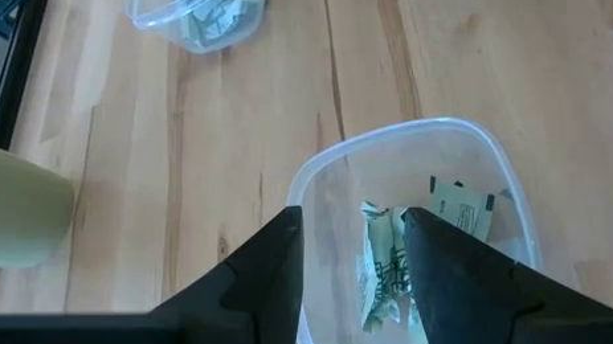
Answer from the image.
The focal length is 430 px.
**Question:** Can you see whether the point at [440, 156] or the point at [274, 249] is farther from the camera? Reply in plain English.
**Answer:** The point at [440, 156] is the more distant one.

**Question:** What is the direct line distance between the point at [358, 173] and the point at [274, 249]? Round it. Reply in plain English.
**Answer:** Straight line: 15 cm.

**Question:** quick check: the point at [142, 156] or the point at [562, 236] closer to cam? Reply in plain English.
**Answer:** The point at [562, 236] is closest.

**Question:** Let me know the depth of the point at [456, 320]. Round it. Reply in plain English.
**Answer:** 8 cm from the camera.

